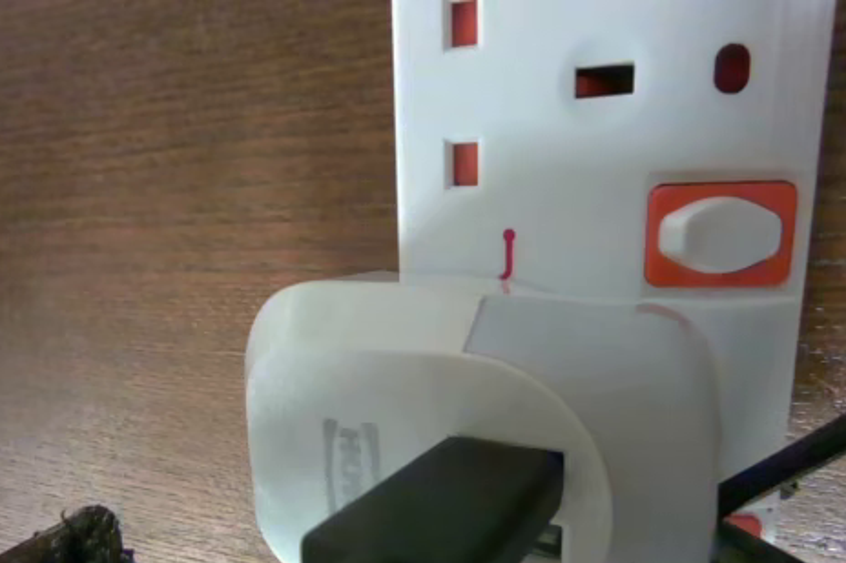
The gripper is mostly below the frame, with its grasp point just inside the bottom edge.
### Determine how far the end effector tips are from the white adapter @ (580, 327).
46 mm, roughly.

